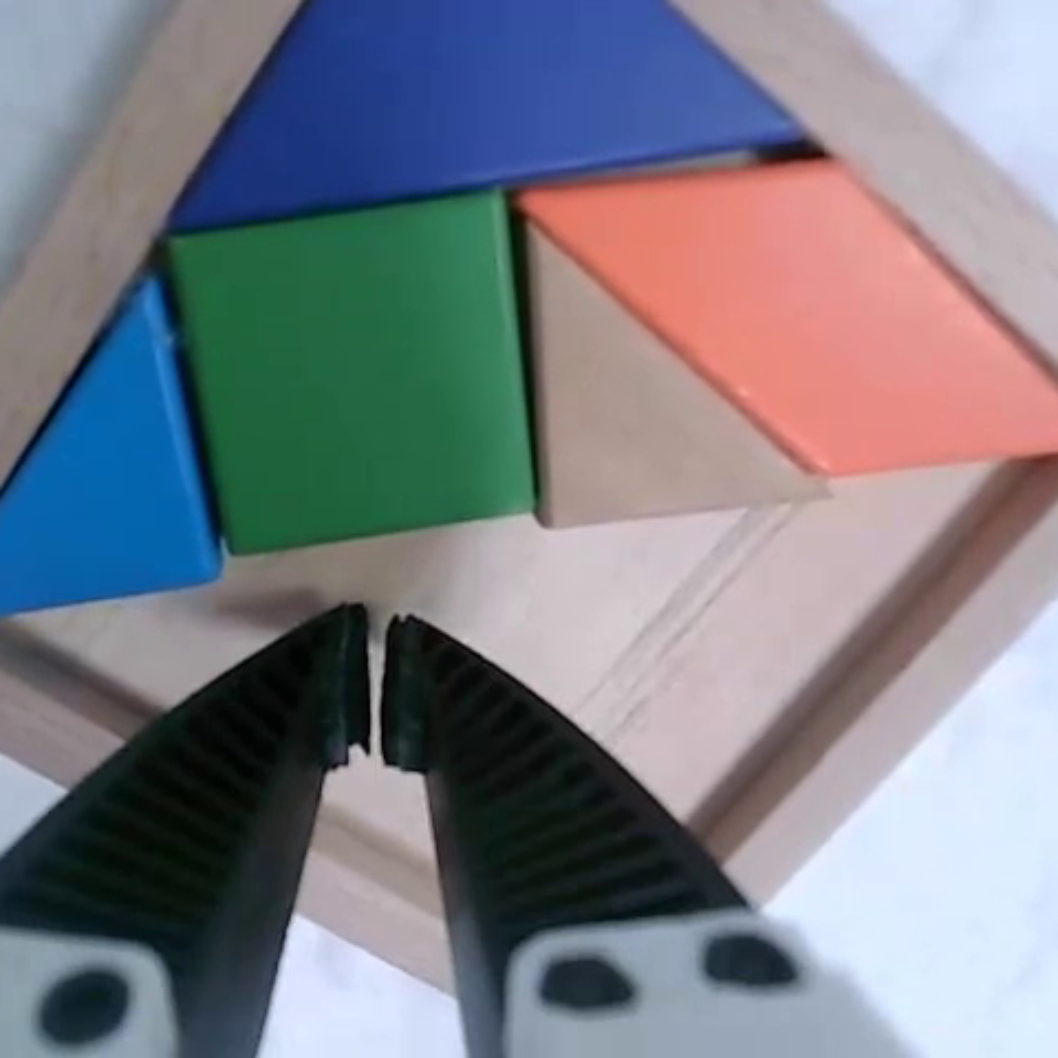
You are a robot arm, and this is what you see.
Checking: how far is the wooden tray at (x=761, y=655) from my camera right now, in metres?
0.133 metres
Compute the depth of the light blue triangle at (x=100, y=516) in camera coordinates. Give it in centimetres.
11.5 centimetres
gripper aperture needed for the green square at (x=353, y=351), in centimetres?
3.6 centimetres
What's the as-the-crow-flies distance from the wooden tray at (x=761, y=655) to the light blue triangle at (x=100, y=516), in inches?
3.4 inches
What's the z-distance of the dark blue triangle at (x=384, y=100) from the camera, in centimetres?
10.5 centimetres
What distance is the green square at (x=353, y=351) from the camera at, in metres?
0.111 metres
